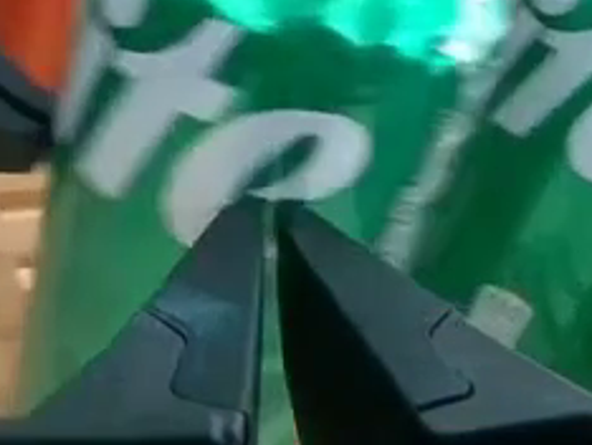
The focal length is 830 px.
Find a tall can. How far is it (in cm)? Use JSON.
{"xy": [299, 3], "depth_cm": 10.6}
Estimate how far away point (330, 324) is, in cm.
7.9
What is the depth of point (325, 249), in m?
0.091
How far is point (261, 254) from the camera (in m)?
0.090
